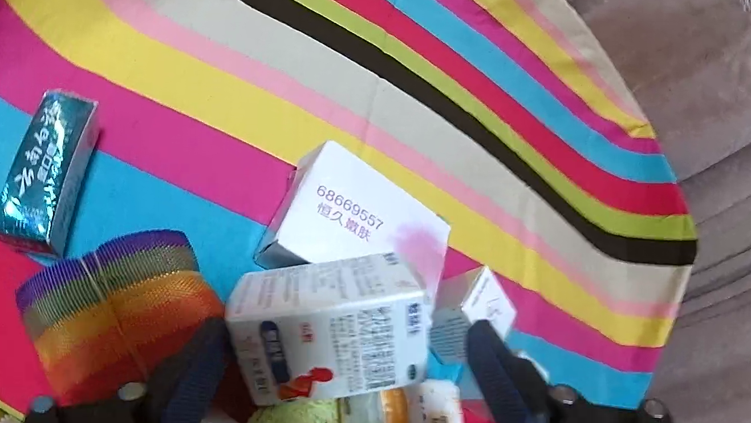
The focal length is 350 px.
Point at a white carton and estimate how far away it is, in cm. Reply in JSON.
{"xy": [336, 329], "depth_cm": 10.3}
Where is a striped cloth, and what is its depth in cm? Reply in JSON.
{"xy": [241, 20], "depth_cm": 21.8}
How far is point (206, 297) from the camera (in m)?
0.123
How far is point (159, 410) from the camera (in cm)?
6.4
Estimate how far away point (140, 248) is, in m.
0.109
